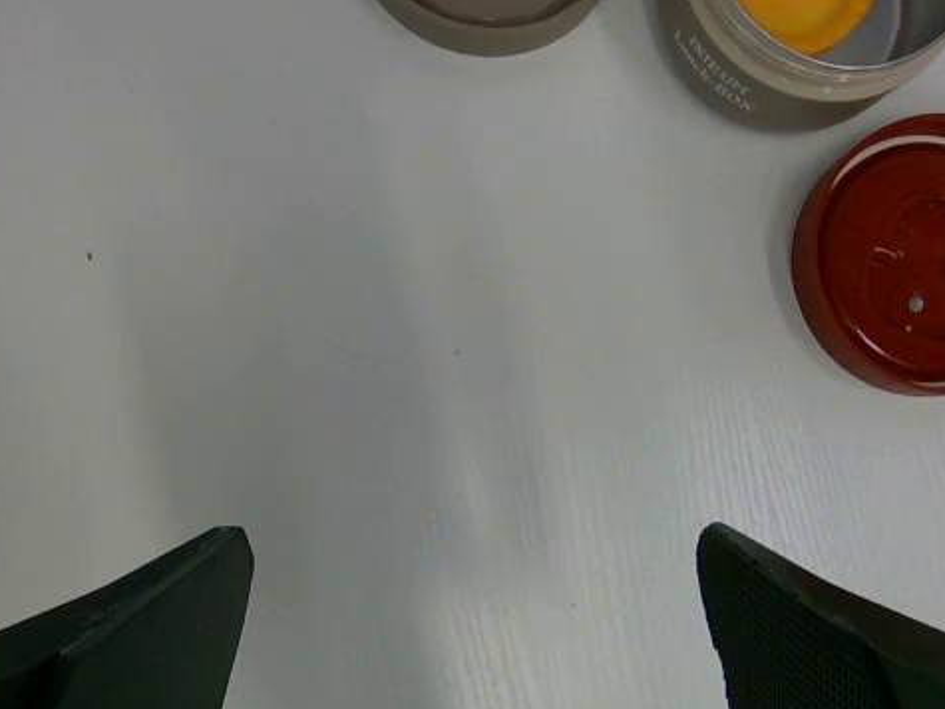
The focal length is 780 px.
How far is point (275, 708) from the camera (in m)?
0.310
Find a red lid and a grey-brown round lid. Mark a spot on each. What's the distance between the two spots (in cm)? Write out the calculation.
Red lid: at (936, 249), depth ≈ 32.8 cm
Grey-brown round lid: at (480, 10), depth ≈ 31.7 cm
Gap in the image plane ≈ 21.7 cm
Depth gap = 32.8 - 31.7 = 1.1 cm
Total distance = √(gap in the image plane² + depth gap²) = √(21.7² + 1.1²) = 21.7 cm
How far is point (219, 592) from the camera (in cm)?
13.4
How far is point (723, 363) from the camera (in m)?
0.326
